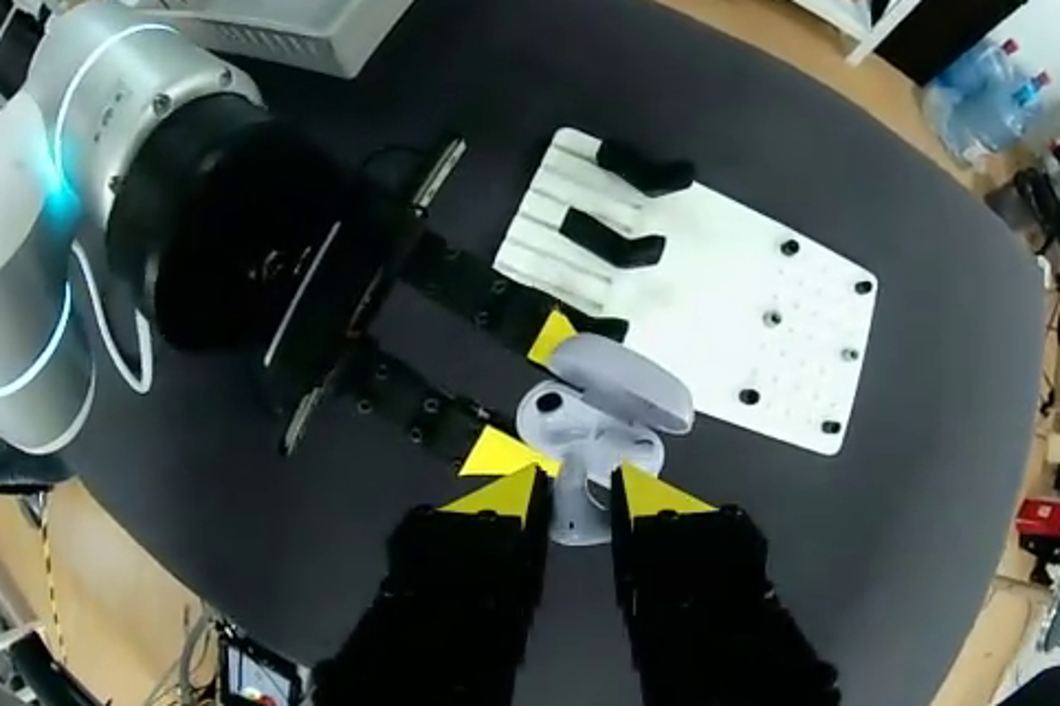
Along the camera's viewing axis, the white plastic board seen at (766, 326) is 32.9cm out.
